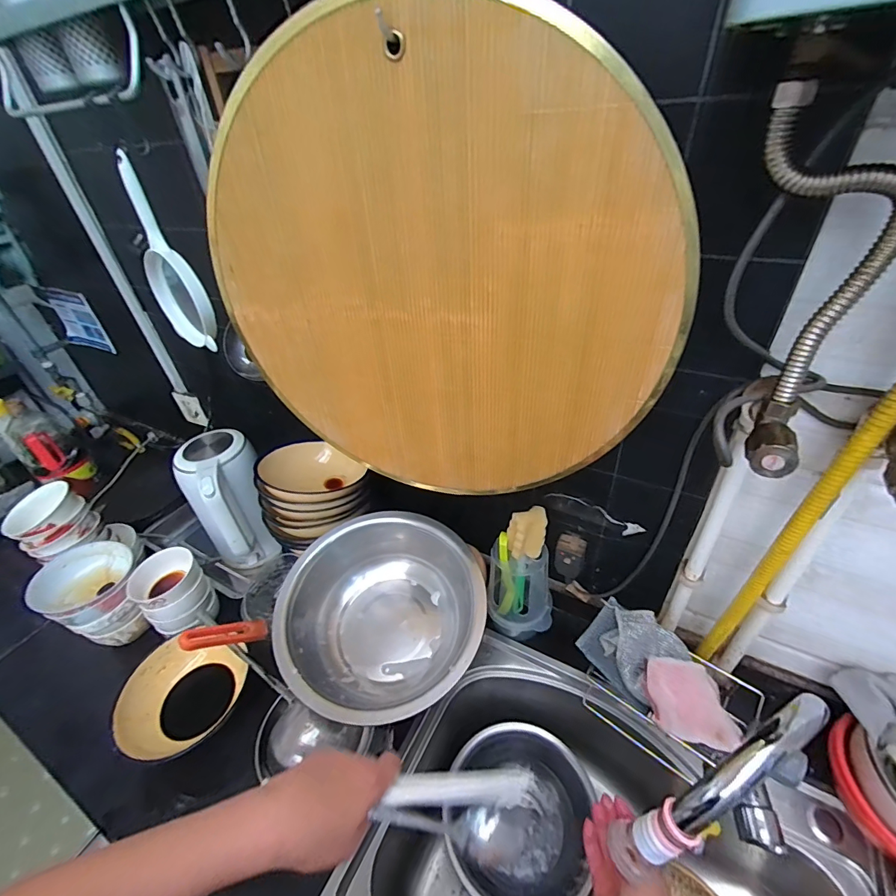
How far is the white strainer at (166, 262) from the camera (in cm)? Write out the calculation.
Edges: (116, 167), (217, 344)
Physical size: about 25.4 cm
Size in pixels = sqrt((217 - 116)^2 + (344 - 167)^2) = 204 px
Focal length: about 430 px
Distance = focal length * physical size / size in pixels = 430 * 25.4 / 204 = 53.5 cm
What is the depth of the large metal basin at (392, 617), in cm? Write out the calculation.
Edges: (272, 614), (487, 614)
Physical size: about 30.9 cm
Size in pixels = 487 - 272 = 215 px
Distance = focal length * physical size / size in pixels = 430 * 30.9 / 215 = 61.8 cm
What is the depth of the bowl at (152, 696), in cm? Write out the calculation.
Edges: (226, 646), (127, 758)
Physical size: about 23.6 cm
Size in pixels = sqrt((226 - 127)^2 + (758 - 646)^2) = 149 px
Distance = focal length * physical size / size in pixels = 430 * 23.6 / 149 = 68.1 cm
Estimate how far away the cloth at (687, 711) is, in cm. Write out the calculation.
Edges: (669, 657), (720, 752)
Physical size: about 12.6 cm
Size in pixels = sqrt((720 - 669)^2 + (752 - 657)^2) = 108 px
Distance = focal length * physical size / size in pixels = 430 * 12.6 / 108 = 50.2 cm
